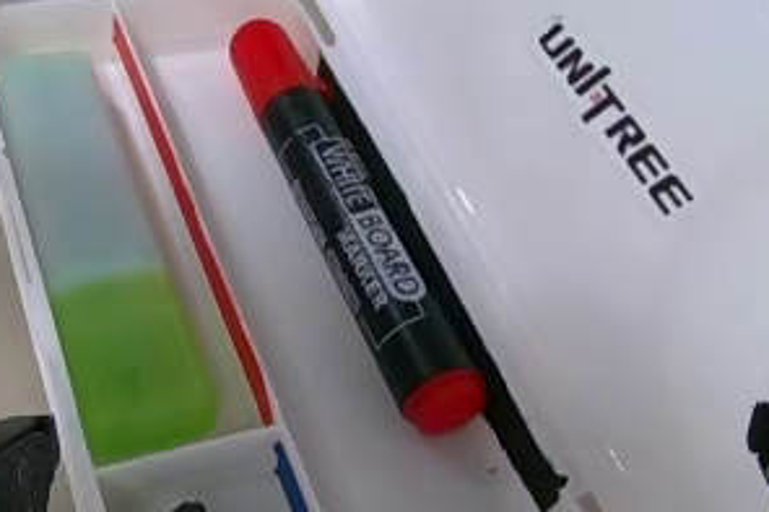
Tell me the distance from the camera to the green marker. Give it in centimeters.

About 19.9 cm.

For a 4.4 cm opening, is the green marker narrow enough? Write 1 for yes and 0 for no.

1

